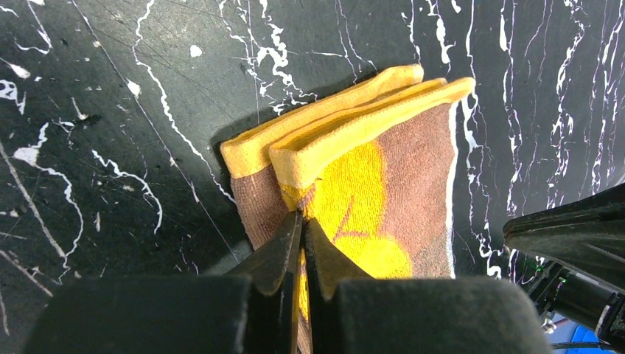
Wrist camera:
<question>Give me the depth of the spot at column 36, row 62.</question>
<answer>approximately 3.9 inches</answer>
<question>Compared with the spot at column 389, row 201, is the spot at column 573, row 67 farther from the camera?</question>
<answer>yes</answer>
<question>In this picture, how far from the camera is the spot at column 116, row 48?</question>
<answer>approximately 4.3 inches</answer>
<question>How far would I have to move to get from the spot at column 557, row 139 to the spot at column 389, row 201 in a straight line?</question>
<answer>approximately 11.0 inches</answer>
